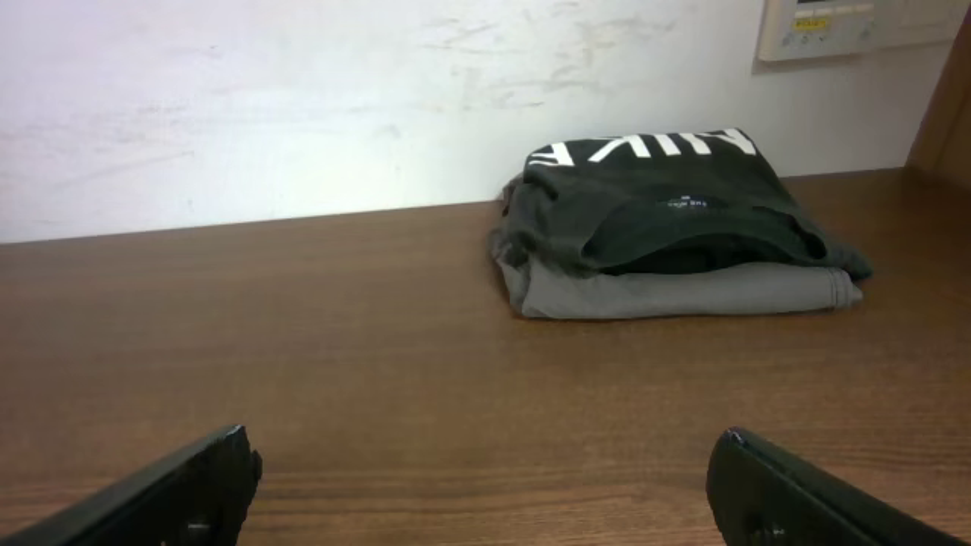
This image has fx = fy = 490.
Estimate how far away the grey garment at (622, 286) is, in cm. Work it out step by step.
True size ≈ 27.0 cm
Opposite edges: (503, 274), (841, 309)
Size in pixels = √((841 - 503)² + (309 - 274)²) = 340 px
Distance = focal length × true size / size in pixels = 490 × 27.0 / 340 = 38.9 cm
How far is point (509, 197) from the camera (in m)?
0.571
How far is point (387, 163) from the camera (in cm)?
59.6
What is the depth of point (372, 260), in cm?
51.5
